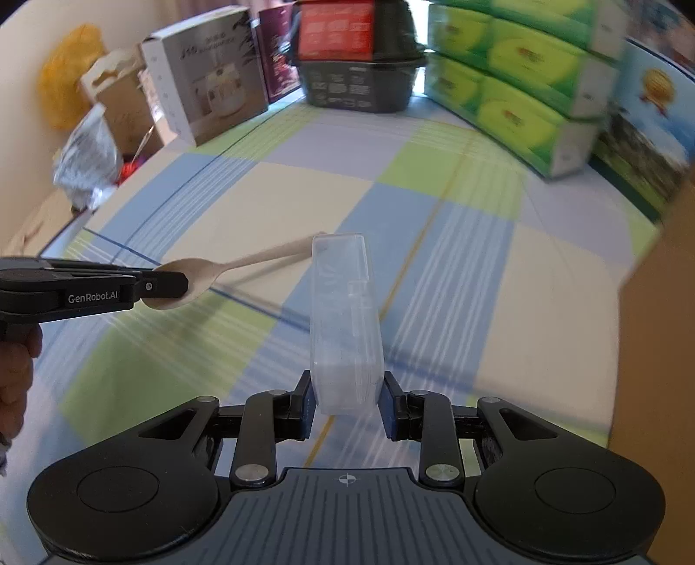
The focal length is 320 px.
<question>Along the viewing direction, how far away is point (369,304)?
A. 21.3 centimeters B. 35.3 centimeters C. 12.8 centimeters D. 58.7 centimeters</question>
<answer>C</answer>
<question>What distance separates point (398,239) from point (210,117)?
A. 13.4 centimeters B. 21.2 centimeters C. 52.9 centimeters D. 33.5 centimeters</question>
<answer>D</answer>
<question>Report the depth value at point (159,182).
A. 35.6 centimeters B. 52.3 centimeters</question>
<answer>A</answer>
<question>What is the depth value of point (301,261)?
A. 74.1 centimeters B. 26.1 centimeters C. 43.9 centimeters D. 15.4 centimeters</question>
<answer>B</answer>
<question>What's the depth of point (610,198) in this frame?
A. 29.2 centimeters B. 62.1 centimeters</question>
<answer>A</answer>
<question>Can you tell how far point (152,513) is from the camera?
A. 6.2 centimeters B. 4.0 centimeters</question>
<answer>B</answer>
<question>Compare the depth of point (398,239) and point (210,117). Which is farther?
A. point (210,117) B. point (398,239)</question>
<answer>A</answer>
